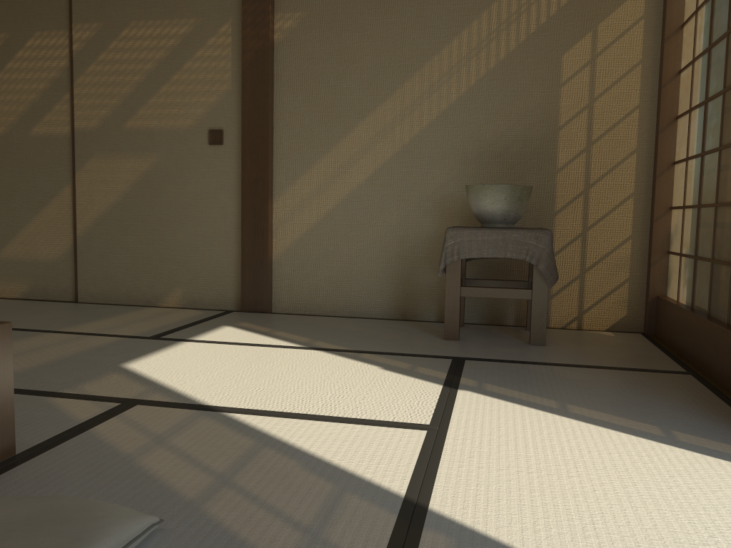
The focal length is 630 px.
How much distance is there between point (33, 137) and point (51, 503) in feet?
13.1

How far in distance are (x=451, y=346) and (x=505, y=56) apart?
5.93 ft

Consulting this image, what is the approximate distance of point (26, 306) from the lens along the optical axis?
13.7 feet

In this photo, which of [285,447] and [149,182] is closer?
[285,447]

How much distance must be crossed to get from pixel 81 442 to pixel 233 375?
0.80 meters

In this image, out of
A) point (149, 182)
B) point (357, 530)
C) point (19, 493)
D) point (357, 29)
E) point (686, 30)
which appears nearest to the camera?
point (357, 530)

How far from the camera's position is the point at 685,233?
3288 mm

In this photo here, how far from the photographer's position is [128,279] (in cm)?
441

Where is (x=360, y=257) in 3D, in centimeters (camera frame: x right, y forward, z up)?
(-3, 405, 11)

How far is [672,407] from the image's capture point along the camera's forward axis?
219 cm

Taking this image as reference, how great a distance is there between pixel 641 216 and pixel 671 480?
2.43 meters

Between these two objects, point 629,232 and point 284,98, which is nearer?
point 629,232

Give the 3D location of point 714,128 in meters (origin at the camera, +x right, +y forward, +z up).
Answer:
(1.60, 2.91, 0.67)

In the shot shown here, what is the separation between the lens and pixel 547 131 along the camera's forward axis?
375cm

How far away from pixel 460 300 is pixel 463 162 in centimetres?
100

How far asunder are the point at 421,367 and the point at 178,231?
2.31 meters

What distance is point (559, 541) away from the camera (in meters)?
1.26

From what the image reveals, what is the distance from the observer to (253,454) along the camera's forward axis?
1.68 metres

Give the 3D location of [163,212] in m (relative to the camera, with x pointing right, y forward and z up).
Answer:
(-1.38, 4.32, 0.42)

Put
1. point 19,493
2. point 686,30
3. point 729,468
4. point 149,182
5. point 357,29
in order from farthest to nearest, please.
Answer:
point 149,182 > point 357,29 > point 686,30 > point 729,468 > point 19,493

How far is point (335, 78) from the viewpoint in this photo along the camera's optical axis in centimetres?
399

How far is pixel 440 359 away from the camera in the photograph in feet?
9.36

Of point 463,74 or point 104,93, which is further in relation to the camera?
point 104,93
